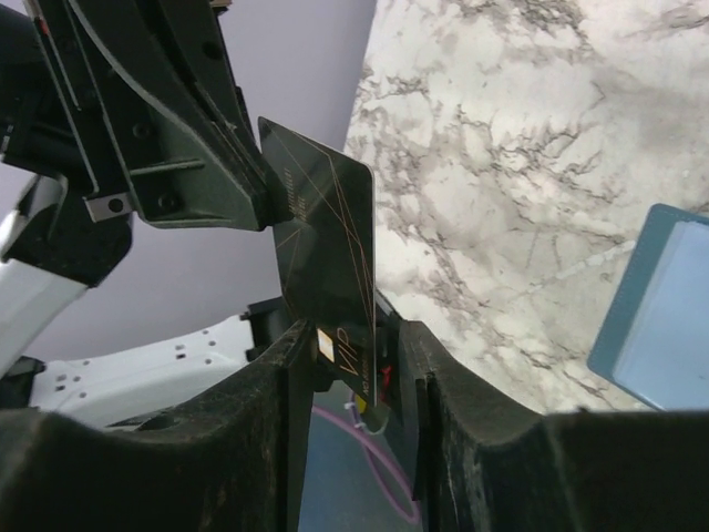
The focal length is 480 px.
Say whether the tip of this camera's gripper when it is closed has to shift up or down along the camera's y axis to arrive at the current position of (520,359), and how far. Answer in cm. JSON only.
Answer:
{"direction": "down", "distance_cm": 5.1}

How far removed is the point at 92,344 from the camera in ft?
2.381

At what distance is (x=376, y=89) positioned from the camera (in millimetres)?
600

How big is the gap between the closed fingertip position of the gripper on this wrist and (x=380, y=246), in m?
0.419

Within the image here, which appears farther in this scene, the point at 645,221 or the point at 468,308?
the point at 468,308

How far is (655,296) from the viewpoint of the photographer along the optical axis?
24.5 centimetres

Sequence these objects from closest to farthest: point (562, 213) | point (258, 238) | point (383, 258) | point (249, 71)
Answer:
point (562, 213) → point (383, 258) → point (249, 71) → point (258, 238)

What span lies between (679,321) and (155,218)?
0.255m

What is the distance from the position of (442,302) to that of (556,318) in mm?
136

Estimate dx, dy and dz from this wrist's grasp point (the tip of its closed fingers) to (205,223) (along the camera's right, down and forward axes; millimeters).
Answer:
(-57, -35, 35)

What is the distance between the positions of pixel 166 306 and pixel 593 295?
62.6cm

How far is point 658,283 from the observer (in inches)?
9.58

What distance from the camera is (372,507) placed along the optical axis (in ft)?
1.716

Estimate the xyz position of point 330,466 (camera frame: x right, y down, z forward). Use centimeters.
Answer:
(-2.9, 24.5, 58.8)

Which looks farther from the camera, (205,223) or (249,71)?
(249,71)

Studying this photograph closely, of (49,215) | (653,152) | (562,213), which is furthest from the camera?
(562,213)

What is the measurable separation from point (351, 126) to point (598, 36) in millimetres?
393

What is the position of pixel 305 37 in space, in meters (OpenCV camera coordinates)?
(-0.064, -0.303, 0.639)

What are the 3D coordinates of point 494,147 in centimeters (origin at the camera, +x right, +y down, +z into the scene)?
(11.6, -9.8, 39.2)

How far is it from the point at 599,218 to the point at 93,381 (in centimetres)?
42.5

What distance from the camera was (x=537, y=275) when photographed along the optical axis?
34.2 cm

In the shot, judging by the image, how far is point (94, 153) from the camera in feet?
0.693

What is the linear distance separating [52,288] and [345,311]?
27.2cm

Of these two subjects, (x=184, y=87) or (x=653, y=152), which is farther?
(x=653, y=152)

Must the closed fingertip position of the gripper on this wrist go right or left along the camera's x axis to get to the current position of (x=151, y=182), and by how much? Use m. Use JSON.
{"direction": "left", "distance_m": 0.086}

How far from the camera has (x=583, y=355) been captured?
30.3 cm

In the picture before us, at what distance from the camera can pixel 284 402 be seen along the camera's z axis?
8.3 cm
